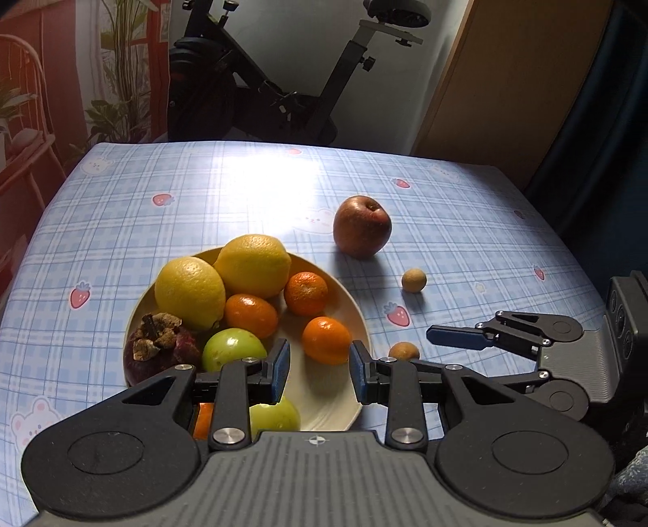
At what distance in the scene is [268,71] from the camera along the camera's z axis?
1.010 metres

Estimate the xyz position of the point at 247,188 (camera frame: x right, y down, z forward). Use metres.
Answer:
(-0.090, -0.105, 0.359)

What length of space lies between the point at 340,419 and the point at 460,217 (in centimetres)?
35.0

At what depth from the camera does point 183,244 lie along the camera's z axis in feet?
0.935

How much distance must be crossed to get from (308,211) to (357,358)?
25.9 cm

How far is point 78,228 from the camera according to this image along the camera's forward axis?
0.264 metres

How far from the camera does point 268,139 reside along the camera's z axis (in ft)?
3.385

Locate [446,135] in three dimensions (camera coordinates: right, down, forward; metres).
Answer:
(0.285, -0.313, 0.592)

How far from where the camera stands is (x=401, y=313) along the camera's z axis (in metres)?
0.285

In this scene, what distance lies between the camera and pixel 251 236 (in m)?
0.236

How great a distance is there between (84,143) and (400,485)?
0.904 meters

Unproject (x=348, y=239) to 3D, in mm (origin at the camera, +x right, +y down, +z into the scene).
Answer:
(28, -33, 290)

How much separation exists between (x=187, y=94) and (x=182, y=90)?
0.026m

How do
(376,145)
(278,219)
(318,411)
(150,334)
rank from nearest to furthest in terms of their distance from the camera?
(150,334) → (318,411) → (278,219) → (376,145)

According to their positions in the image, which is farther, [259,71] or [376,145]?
[376,145]

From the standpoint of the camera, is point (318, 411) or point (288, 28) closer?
point (318, 411)

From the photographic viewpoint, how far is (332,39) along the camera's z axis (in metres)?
0.879

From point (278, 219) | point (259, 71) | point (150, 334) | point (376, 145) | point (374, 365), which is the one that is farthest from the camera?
point (376, 145)

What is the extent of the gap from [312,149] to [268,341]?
33.7 centimetres

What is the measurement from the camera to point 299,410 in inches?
8.05

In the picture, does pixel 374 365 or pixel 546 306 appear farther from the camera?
pixel 546 306

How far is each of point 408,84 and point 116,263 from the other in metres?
1.133

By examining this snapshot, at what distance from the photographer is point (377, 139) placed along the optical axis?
1207 millimetres
